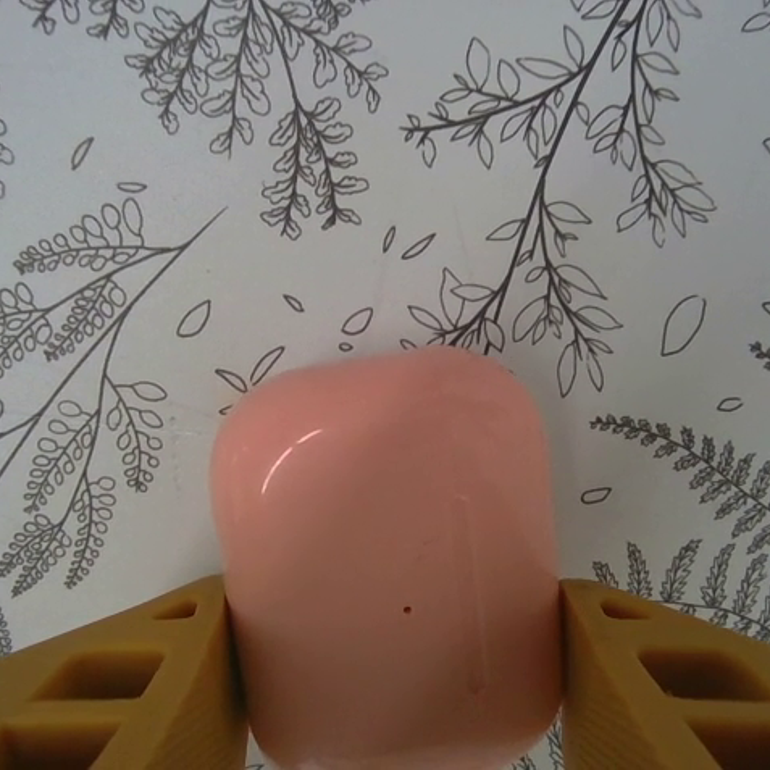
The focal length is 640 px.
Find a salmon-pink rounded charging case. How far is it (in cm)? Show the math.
Pixel: (389, 544)
Edges: (224, 578), (556, 550)
Size in the image = sqrt((556 - 224)**2 + (578 - 550)**2) = 333 px
Physical size ~ 4.3 cm
Distance = focal length * physical size / size in the image = 640 * 4.3 / 333 = 8.3 cm
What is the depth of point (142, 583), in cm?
9.6
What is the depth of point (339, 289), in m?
0.093
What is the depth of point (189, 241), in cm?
9.0
